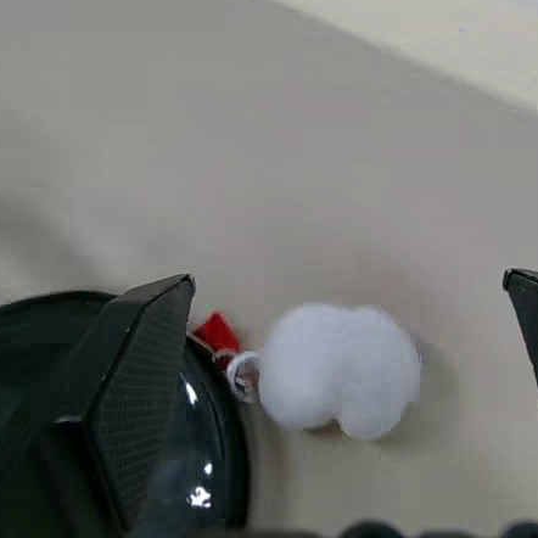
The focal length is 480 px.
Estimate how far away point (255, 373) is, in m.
0.210
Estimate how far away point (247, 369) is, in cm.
21.1
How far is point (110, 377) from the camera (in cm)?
6.4
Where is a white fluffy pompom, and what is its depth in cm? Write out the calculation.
Pixel: (340, 364)
Edge pixels: (261, 366), (420, 377)
Size in pixels = √((420 − 261)² + (377 − 366)²) = 159 px
Real size ≈ 6.4 cm
Depth = focal length × real size / size in pixels = 480 × 6.4 / 159 = 19.3 cm
